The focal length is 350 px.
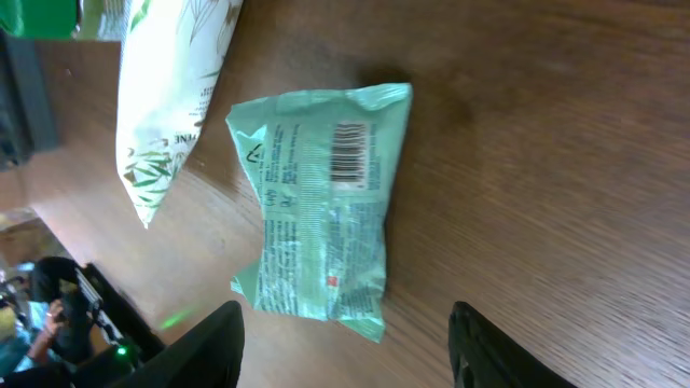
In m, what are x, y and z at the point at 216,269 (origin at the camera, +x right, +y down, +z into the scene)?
(-0.110, 0.067, 0.306)

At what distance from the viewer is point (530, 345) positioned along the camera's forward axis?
0.478 feet

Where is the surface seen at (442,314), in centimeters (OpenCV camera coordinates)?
(4.9, 5.9, 16.9)

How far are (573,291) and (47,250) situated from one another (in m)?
2.567

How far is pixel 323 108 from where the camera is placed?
0.144 meters

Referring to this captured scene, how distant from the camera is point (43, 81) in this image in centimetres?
43.9

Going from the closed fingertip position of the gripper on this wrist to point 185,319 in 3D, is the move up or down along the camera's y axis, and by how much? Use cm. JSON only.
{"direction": "down", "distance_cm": 10.8}

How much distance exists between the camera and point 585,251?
0.122m

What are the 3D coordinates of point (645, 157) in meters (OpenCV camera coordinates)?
(0.092, -0.011, 0.105)

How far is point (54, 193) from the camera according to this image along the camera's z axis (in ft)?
2.017

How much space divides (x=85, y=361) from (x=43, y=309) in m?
1.453

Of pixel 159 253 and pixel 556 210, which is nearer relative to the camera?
pixel 556 210

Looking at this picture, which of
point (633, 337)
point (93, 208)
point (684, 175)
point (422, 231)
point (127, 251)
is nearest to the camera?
point (684, 175)

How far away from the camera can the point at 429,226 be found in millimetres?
158

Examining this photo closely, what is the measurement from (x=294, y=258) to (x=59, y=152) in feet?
1.771

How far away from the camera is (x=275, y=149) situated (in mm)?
141

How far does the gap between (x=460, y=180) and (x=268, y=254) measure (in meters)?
0.086

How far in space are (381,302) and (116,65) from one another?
0.301m

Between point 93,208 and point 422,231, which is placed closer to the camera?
point 422,231

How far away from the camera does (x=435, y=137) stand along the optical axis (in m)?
0.144

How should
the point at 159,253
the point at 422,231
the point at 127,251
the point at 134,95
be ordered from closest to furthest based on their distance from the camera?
1. the point at 422,231
2. the point at 134,95
3. the point at 159,253
4. the point at 127,251

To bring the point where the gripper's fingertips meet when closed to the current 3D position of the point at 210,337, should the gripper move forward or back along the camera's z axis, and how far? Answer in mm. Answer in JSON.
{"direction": "back", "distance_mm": 21}

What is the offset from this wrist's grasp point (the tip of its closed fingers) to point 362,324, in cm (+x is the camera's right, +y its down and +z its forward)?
(1.1, 3.4, 8.7)

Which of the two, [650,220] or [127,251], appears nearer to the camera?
[650,220]

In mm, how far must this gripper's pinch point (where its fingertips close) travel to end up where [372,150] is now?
66

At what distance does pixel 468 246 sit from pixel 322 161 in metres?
0.072

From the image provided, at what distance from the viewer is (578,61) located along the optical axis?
4.23 inches
